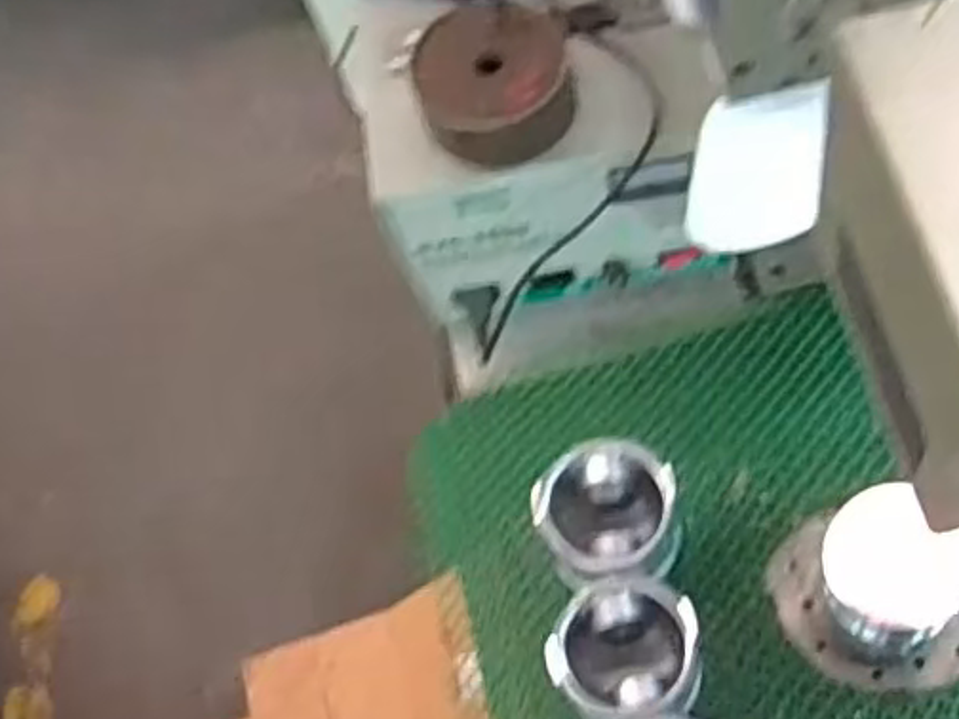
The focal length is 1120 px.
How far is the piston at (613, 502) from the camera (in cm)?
64.4
